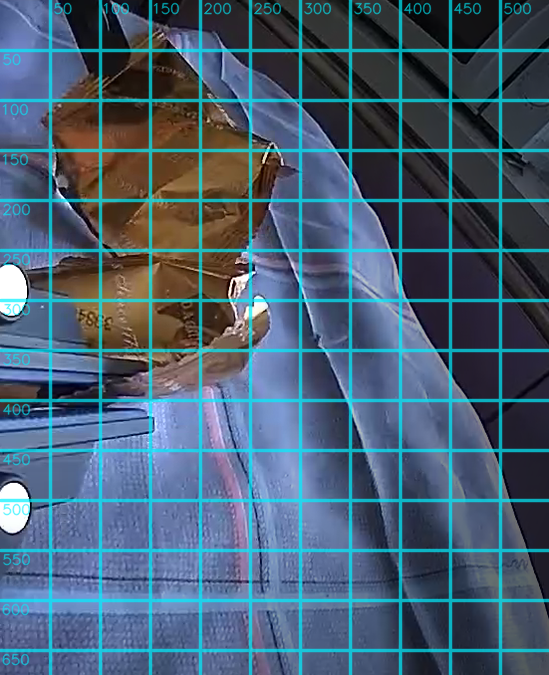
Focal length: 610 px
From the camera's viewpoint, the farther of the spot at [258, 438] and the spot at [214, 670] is the spot at [258, 438].
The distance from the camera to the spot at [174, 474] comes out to 18.0 cm.
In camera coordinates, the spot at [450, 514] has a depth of 23.8 cm.
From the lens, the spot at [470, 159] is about 59.8 cm away.
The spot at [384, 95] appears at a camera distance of 64.5 cm.
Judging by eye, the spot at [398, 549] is 21.7 cm from the camera.
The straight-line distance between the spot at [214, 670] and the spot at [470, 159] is 57.5 cm.
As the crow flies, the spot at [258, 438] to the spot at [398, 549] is 6.8 cm.
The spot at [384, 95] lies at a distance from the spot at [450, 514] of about 53.6 cm.
